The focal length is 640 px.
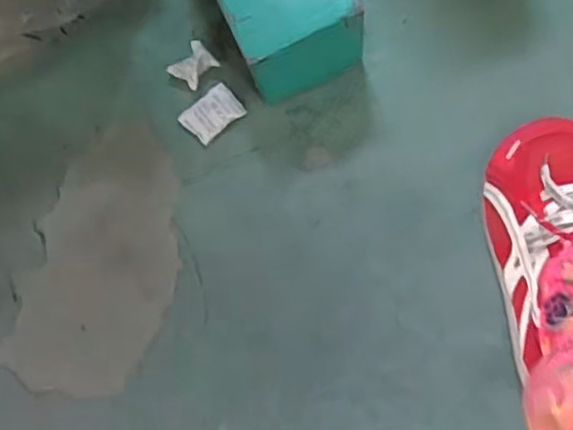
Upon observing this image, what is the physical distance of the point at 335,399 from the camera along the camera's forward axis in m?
0.559

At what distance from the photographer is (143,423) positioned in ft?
1.855

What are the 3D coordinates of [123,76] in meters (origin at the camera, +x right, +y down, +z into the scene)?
(-0.154, -0.131, 0.601)

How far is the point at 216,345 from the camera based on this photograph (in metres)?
0.570

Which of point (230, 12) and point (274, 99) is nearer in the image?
point (230, 12)

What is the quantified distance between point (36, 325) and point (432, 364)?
36.2cm

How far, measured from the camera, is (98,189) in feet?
1.971

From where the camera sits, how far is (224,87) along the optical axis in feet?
1.971

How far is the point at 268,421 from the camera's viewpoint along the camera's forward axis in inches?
22.00

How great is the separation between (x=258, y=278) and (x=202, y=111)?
0.536 ft

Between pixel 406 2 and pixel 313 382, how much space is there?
358mm

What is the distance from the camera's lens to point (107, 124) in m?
0.602

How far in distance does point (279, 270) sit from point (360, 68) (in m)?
0.199

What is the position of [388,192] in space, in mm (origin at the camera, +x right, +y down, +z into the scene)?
(91, -20, 575)

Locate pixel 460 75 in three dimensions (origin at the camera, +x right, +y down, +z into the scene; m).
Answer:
(0.159, -0.127, 0.585)

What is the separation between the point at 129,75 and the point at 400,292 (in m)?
0.322

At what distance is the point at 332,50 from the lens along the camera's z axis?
0.586 meters

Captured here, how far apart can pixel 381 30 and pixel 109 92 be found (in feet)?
0.856

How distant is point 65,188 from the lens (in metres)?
0.602

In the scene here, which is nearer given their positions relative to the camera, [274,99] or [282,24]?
[282,24]
